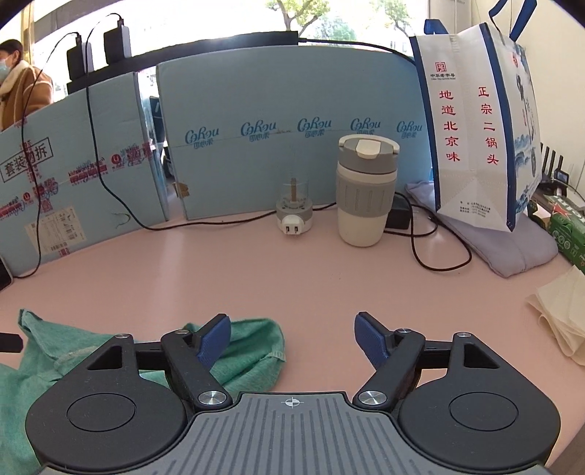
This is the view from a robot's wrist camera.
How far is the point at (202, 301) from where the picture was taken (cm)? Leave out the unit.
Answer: 32.0
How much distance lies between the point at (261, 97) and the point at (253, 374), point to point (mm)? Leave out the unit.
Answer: 364
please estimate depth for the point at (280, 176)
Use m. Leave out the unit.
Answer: 0.445
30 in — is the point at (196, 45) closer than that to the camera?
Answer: Yes
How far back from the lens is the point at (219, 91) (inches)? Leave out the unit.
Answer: 13.4
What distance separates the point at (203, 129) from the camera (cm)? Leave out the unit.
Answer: 37.1
